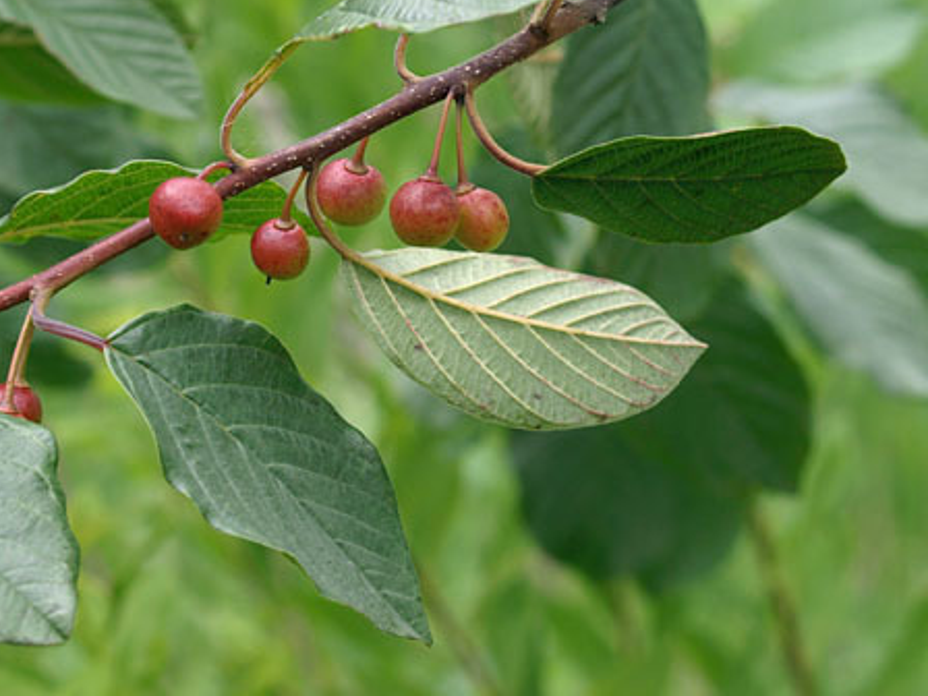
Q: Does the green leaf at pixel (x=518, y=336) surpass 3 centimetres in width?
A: no
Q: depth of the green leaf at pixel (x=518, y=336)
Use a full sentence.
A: The green leaf at pixel (x=518, y=336) is at a depth of 20.0 centimetres.
